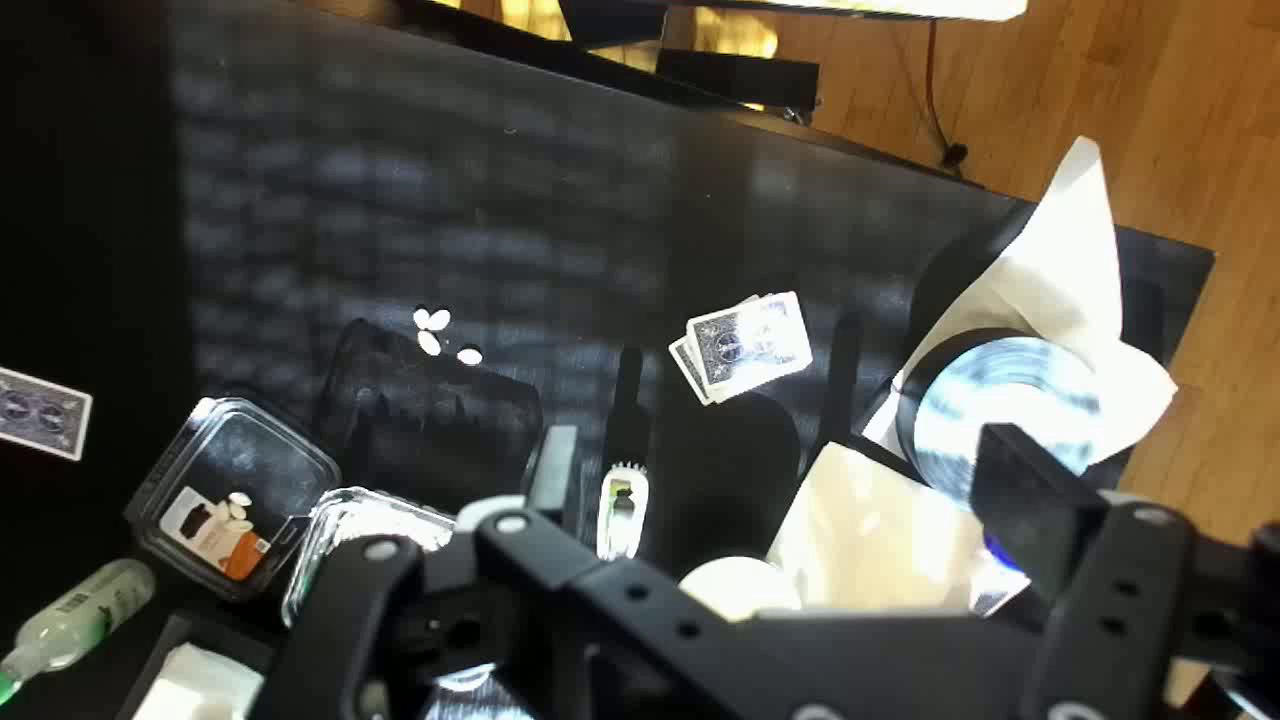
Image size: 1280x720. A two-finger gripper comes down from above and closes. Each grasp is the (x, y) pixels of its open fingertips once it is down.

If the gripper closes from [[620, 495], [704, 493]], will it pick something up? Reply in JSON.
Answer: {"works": false, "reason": "finger_hits_object"}

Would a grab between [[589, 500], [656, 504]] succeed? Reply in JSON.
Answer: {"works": true}

